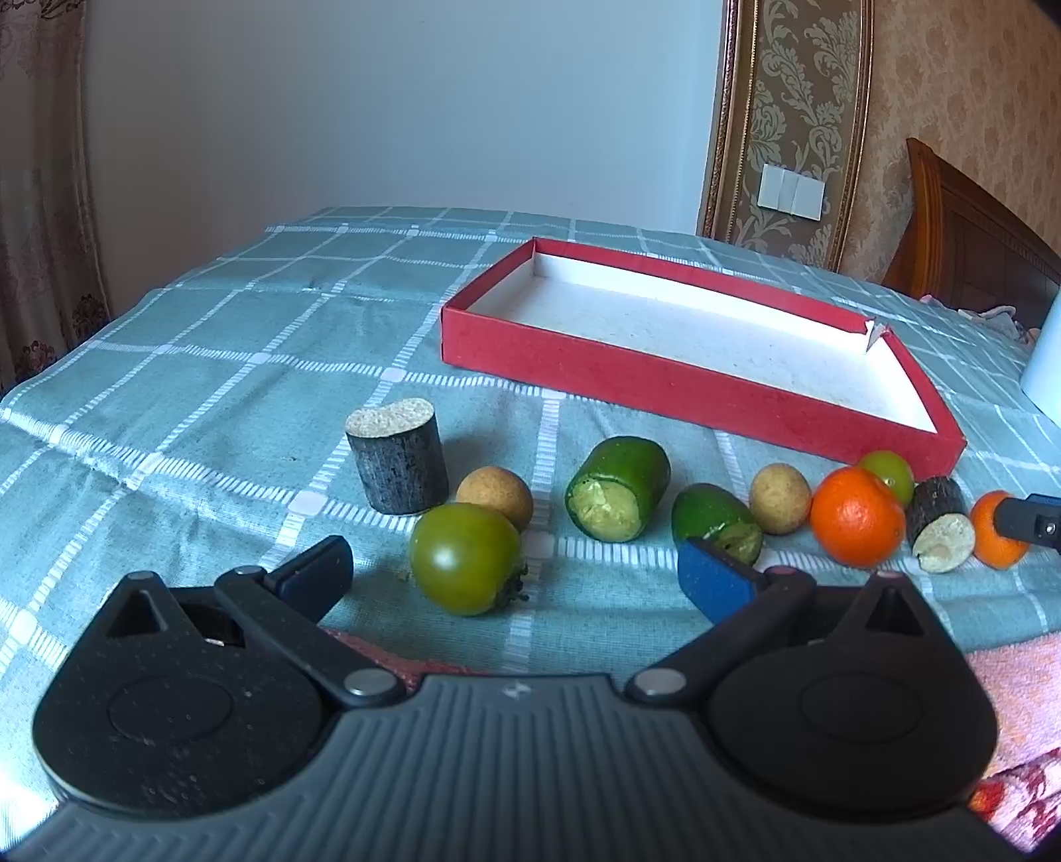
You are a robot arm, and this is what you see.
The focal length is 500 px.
<question>Edge to edge, how wide is the big green tomato at (465, 555)?</question>
<answer>~3.3 centimeters</answer>
<question>Checking: how far is the big green tomato at (465, 555) from my camera right now?</question>
<answer>~13.5 centimeters</answer>
<question>Could you estimate how far the tan fruit at (779, 498) is from the camera?</question>
<answer>~17.5 centimeters</answer>
